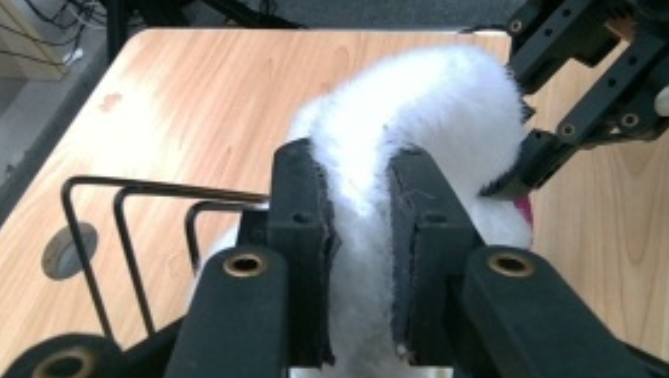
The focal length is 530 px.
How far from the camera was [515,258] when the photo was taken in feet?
0.242

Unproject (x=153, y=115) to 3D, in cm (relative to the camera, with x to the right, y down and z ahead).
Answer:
(-16.2, -6.6, 45.8)

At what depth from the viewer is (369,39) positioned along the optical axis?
446 millimetres

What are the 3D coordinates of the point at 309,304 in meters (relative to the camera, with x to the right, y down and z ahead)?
(-0.004, 0.017, 0.081)

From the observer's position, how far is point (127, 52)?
0.517 metres

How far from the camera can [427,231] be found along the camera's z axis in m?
0.078

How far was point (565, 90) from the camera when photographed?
37.7 centimetres

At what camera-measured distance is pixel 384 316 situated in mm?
93

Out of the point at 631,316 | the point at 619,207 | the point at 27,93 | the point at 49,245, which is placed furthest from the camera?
the point at 27,93

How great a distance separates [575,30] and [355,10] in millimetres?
1229

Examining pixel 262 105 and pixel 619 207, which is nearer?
pixel 619 207

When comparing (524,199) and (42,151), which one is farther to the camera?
(42,151)

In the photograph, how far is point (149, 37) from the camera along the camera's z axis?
52.2 centimetres

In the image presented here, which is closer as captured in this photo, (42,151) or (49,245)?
(49,245)

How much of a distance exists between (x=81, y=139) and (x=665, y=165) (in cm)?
45.2

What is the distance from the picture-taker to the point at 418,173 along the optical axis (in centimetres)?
9.4

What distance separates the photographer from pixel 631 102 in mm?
201

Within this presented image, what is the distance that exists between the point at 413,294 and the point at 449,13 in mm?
1322

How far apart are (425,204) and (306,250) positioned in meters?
0.020

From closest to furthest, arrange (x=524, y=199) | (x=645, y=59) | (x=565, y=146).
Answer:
(x=645, y=59) < (x=565, y=146) < (x=524, y=199)

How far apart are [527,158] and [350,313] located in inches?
6.22

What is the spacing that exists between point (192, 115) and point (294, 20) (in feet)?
3.424

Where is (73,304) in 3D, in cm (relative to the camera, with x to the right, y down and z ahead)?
(-18.8, 8.3, 37.2)
